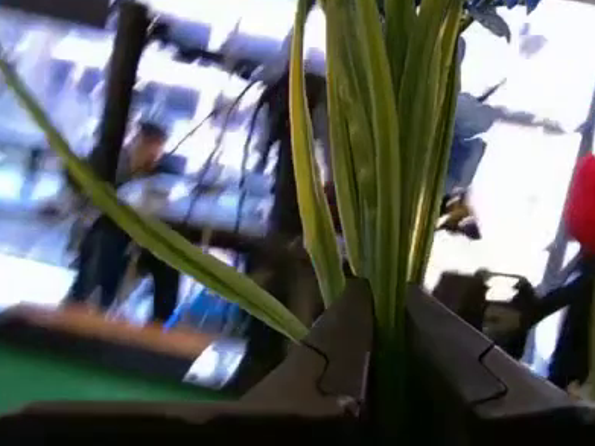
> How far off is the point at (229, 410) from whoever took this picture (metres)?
0.03m
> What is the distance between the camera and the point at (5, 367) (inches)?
23in
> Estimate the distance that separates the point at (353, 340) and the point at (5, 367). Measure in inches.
24in
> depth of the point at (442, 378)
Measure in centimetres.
7cm
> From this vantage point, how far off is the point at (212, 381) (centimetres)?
60cm
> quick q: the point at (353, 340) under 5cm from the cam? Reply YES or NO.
NO
